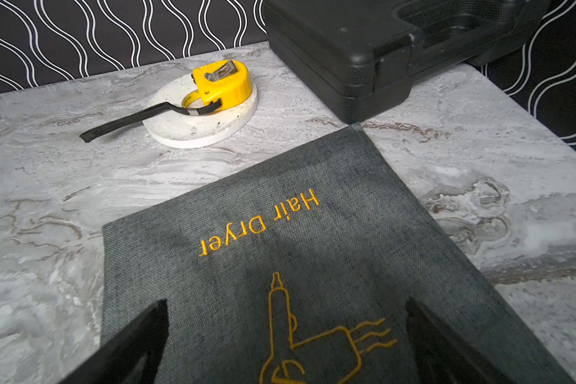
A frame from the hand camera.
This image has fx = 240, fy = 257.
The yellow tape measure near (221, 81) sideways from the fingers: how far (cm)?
7 cm left to line up with the yellow tape measure near (221, 81).

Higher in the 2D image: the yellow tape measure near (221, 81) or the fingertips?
The yellow tape measure near (221, 81) is higher in the 2D image.

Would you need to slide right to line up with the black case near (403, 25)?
yes

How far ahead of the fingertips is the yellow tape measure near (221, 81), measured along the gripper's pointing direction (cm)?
About 20 cm, forward only.

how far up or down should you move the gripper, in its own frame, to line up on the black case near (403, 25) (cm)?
For the arm to point straight at the black case near (403, 25), its up/down shift in the end effector's frame is 11 cm up.

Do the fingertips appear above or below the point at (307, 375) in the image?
The fingertips appear above the point at (307, 375) in the image.

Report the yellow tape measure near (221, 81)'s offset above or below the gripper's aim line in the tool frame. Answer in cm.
The gripper's vertical error to the yellow tape measure near (221, 81), expressed in its own frame, is 6 cm up.

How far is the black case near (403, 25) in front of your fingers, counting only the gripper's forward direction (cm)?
Approx. 17 cm.

